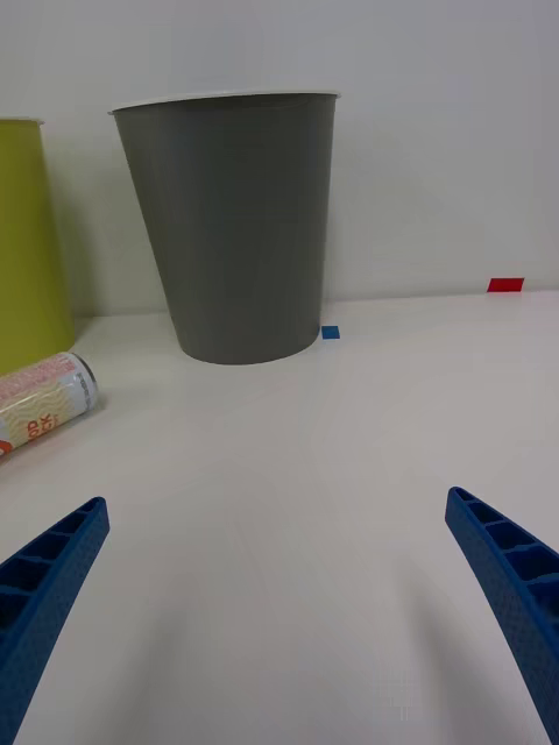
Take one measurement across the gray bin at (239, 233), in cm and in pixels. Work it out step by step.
Physical size: about 22.8 cm
Edges: (224, 95), (231, 365)
Size in pixels = sqrt((231 - 224)^2 + (365 - 95)^2) = 270 px
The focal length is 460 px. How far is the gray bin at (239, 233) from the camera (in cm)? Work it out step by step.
Distance from the camera = focal length * physical size / size in pixels = 460 * 22.8 / 270 = 38.8 cm
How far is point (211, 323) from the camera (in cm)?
43.0
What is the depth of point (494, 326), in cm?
49.8
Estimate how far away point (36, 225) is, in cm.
43.7
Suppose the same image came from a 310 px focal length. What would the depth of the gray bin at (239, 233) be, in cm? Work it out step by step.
Distance from the camera = focal length * physical size / size in pixels = 310 * 22.8 / 270 = 26.2 cm
